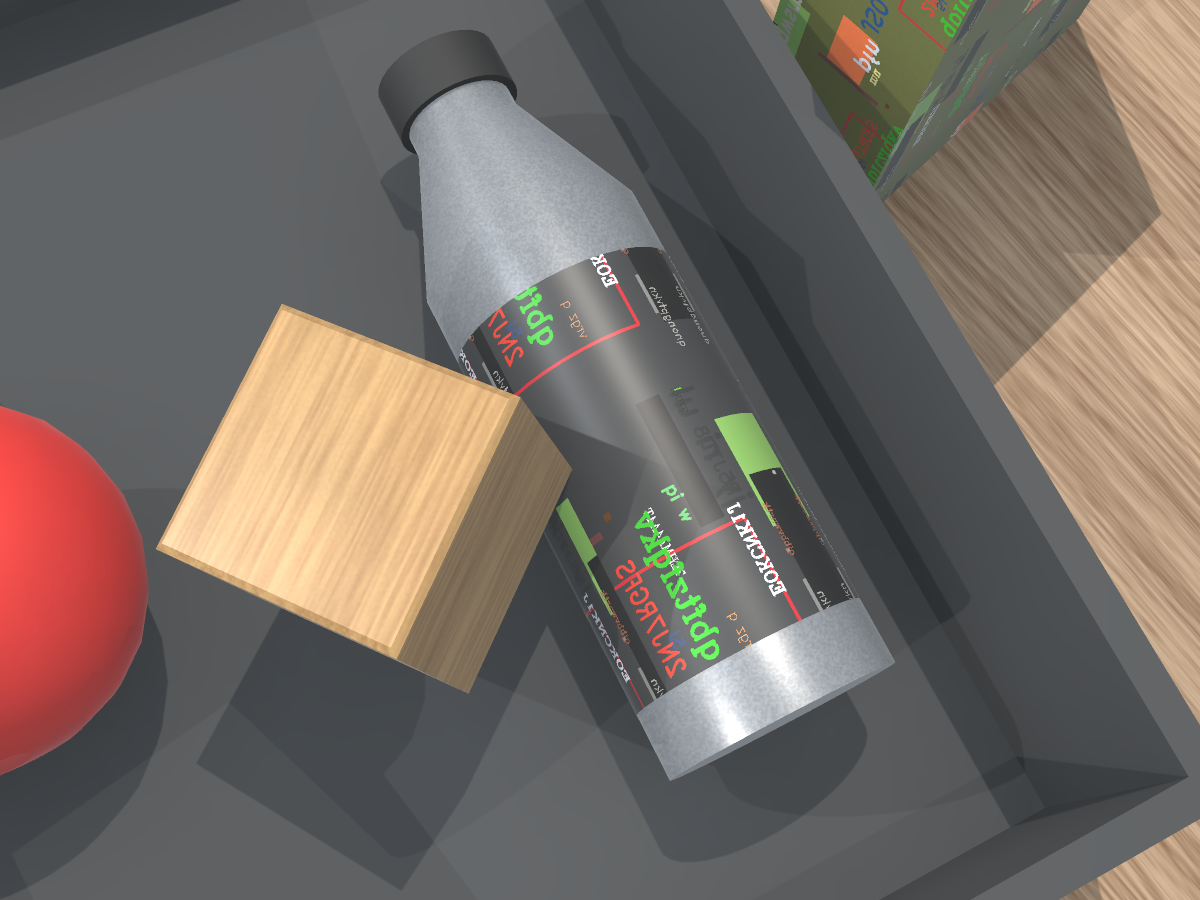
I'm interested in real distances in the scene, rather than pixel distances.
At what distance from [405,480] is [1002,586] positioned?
0.129 meters

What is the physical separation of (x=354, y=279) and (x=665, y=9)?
9.8 centimetres

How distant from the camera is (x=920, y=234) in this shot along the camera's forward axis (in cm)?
38.4

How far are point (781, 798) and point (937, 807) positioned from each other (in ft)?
0.117

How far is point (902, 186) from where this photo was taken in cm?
38.8

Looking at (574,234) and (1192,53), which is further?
(1192,53)

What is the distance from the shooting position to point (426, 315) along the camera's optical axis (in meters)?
0.363

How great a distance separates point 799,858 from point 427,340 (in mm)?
149

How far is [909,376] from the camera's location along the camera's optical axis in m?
0.307

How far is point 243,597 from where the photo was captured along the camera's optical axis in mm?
338

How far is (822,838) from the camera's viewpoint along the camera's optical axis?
1.089 feet

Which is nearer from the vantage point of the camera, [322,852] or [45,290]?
[322,852]

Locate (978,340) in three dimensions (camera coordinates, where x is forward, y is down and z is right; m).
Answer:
(0.376, -0.028, 0.096)

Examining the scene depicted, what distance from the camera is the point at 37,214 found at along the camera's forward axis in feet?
1.192

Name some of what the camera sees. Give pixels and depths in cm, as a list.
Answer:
- bottle [629, 419]: 30.3 cm

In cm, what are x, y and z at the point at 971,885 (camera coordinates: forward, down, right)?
(27.7, 8.1, 6.9)

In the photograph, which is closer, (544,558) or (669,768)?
(669,768)

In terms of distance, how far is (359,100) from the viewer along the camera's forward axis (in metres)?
0.380
